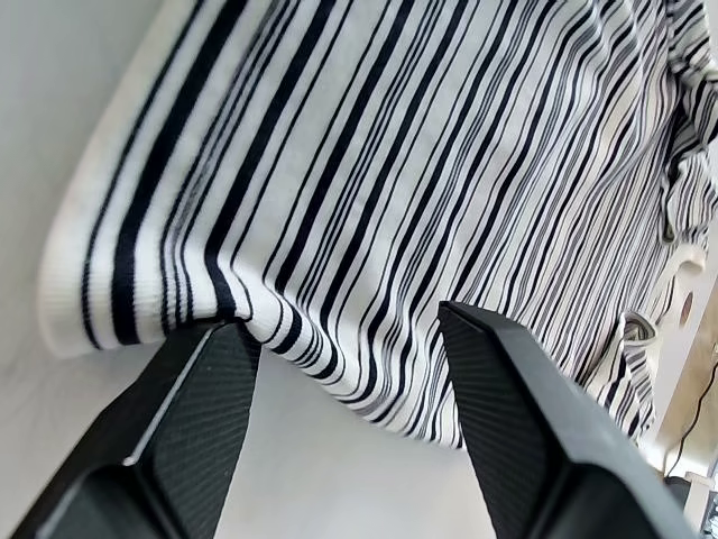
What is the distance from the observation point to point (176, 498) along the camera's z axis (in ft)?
0.195

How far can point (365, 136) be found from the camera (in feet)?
0.328

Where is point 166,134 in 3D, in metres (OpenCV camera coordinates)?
(-0.039, -0.032, 0.070)

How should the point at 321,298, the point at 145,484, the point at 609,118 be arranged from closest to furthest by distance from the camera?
the point at 145,484 → the point at 321,298 → the point at 609,118

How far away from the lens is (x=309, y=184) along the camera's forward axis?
93 millimetres

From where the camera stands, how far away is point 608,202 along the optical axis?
0.702ft

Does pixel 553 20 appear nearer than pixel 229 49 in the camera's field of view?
No

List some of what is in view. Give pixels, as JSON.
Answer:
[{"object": "hem", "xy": [147, 258]}]

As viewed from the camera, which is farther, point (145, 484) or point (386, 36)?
point (386, 36)

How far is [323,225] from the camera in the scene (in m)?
0.098

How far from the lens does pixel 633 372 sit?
0.285 m

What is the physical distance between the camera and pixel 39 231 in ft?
0.216

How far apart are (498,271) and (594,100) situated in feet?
0.321

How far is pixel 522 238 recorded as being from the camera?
166mm

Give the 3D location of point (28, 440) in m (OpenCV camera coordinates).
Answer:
(-0.075, 0.034, 0.076)

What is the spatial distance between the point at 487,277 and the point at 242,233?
0.378 feet

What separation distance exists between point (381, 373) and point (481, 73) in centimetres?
11.2

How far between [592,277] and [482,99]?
0.543 feet
